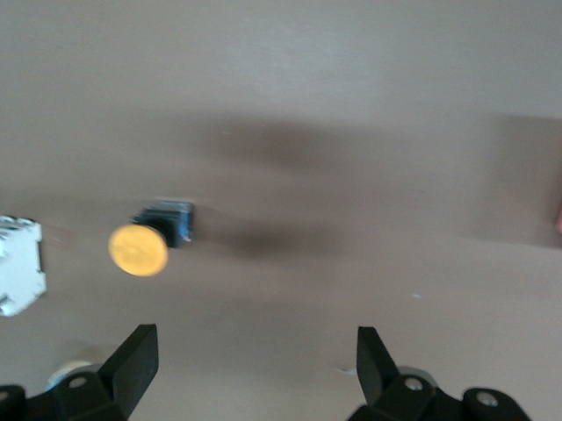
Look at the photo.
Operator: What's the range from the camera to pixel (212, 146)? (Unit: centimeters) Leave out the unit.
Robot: 29.1
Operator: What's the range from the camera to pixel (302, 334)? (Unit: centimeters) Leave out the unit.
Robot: 34.8
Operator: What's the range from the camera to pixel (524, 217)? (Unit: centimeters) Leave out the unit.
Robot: 30.6
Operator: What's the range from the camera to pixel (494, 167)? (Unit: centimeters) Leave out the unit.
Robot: 29.3
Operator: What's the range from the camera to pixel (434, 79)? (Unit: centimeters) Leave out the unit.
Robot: 27.2
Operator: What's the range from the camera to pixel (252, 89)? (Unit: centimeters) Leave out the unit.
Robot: 27.7
